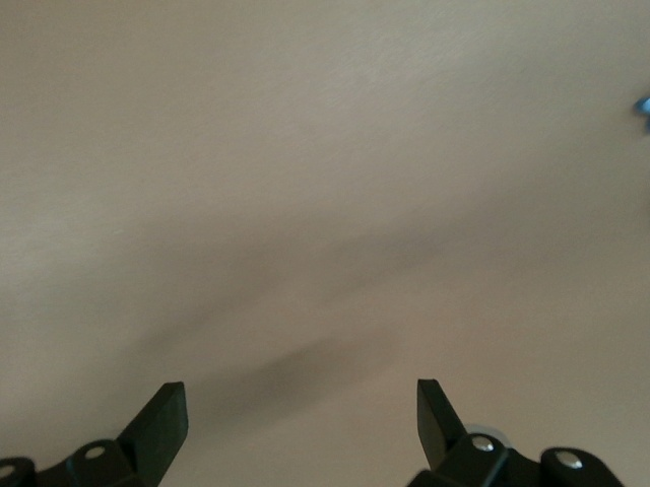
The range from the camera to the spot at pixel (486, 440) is 4.0 inches.
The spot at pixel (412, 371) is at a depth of 10.6 inches.
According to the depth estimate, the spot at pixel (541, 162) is 9.9 inches from the camera.
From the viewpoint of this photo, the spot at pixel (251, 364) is 10.1 inches away.
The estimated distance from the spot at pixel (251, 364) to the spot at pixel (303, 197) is 4.5 inches.
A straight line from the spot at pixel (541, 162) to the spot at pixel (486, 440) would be 8.1 inches long.
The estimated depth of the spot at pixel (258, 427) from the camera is 10.5 inches.
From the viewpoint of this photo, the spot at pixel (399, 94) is 9.2 inches away.
